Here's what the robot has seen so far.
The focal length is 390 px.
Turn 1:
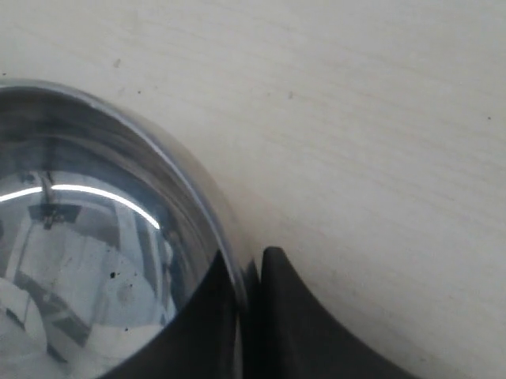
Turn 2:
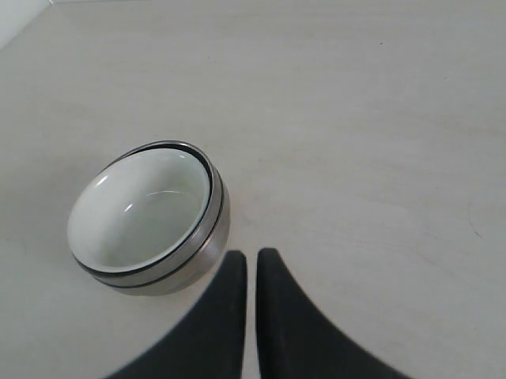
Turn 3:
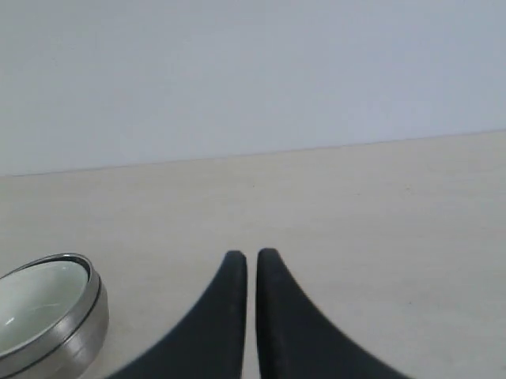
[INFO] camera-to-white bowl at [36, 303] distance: 0.40 m
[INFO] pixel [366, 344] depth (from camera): 0.32 m
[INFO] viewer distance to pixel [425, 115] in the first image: 0.13 m
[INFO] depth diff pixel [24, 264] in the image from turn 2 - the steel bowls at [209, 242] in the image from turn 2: 0.12 m
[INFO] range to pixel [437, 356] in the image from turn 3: 0.30 m
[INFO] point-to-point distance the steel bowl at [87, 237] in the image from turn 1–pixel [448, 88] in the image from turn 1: 0.14 m
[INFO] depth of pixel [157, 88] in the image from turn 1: 0.16 m
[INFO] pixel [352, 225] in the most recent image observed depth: 0.46 m
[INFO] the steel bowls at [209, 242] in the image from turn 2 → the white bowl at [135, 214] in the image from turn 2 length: 0.09 m
